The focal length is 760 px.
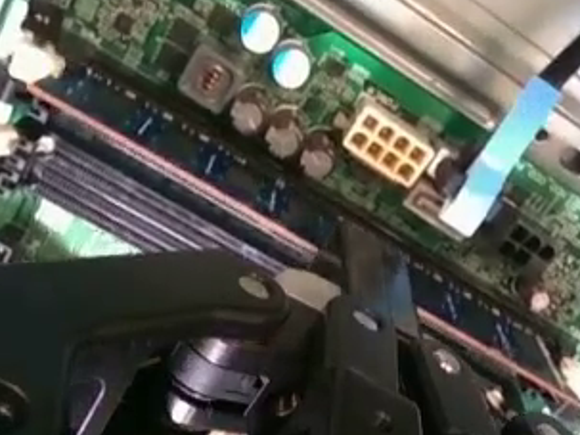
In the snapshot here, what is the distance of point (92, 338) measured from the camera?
0.281 feet

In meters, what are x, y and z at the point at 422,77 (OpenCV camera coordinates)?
(0.031, -0.032, 0.178)

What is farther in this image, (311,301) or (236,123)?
(236,123)

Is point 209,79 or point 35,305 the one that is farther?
point 209,79

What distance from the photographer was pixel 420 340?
12.9 centimetres

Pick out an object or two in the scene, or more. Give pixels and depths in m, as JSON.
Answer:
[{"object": "ram", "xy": [180, 181], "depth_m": 0.156}]

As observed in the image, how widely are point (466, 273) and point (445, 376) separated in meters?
0.070

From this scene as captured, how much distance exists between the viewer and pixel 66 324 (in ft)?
0.277

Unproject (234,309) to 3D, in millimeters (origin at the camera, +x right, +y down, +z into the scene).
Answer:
(-8, 13, 107)

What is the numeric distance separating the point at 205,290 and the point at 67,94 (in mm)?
70

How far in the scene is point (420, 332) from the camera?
132mm

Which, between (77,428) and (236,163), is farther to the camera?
(236,163)

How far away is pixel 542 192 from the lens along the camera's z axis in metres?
0.180

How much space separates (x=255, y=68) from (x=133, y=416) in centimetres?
9.0

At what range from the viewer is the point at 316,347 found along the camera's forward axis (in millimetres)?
113

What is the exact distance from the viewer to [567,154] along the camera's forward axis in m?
0.188

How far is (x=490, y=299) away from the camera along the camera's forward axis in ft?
0.595

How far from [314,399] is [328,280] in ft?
0.153
